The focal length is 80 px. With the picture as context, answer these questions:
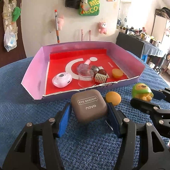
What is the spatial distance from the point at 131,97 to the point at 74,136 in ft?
0.55

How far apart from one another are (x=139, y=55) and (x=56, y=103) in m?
1.31

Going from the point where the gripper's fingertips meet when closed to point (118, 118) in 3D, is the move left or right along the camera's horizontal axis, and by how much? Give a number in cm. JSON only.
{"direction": "right", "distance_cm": 3.1}

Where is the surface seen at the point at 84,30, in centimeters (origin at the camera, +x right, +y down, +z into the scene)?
(-1.8, -91.2, 114.2)

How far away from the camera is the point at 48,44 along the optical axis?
114.7 cm

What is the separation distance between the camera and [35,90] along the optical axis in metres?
0.17

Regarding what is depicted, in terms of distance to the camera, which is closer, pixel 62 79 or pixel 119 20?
pixel 62 79

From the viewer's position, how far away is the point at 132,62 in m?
0.24

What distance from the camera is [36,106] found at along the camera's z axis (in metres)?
0.16

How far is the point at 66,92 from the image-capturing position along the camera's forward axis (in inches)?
5.85

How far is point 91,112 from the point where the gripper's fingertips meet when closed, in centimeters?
3.1

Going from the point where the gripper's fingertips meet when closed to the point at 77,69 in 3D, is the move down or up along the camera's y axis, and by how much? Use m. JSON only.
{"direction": "up", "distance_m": 0.078}

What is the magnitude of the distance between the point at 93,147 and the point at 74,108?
0.271 ft

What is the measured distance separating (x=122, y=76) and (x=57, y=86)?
20.6 centimetres

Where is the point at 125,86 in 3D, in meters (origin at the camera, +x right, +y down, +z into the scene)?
(0.122, 0.005, 0.218)

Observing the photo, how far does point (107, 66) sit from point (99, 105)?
0.707 ft

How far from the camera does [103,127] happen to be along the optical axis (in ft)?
0.45

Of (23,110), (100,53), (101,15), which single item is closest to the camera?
(23,110)

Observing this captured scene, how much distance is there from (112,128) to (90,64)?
8.87 inches

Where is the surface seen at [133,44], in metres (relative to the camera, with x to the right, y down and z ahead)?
(0.791, -0.664, 1.014)

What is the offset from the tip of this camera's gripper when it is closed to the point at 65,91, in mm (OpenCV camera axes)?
(-41, -20, 16)

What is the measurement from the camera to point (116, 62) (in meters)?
0.32

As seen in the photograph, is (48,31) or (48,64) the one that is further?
(48,31)

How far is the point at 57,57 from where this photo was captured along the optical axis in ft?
0.99

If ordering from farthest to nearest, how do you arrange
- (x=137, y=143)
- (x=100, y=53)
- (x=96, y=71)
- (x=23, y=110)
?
(x=100, y=53) → (x=96, y=71) → (x=23, y=110) → (x=137, y=143)

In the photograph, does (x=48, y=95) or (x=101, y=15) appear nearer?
(x=48, y=95)

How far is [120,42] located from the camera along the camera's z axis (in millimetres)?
1311
